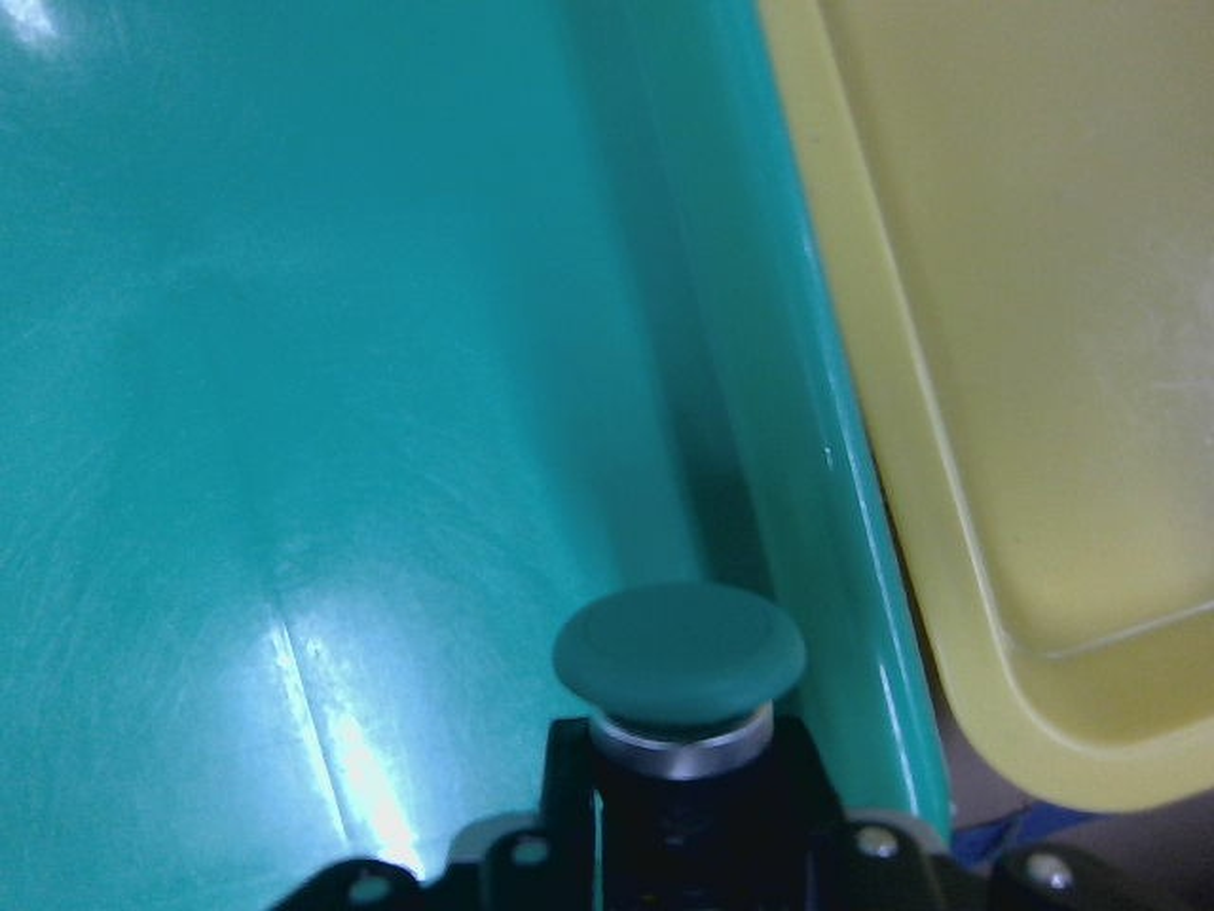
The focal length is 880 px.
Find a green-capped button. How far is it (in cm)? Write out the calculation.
Position in the image: (680, 657)
Edge pixels: (552, 658), (805, 658)
Apparent span = 805 - 552 = 253 px
Real span: about 4.0 cm
Depth = focal length * real span / apparent span = 880 * 4.0 / 253 = 13.9 cm
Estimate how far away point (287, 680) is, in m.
0.198
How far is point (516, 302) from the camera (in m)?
0.193
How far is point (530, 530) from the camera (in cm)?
19.6
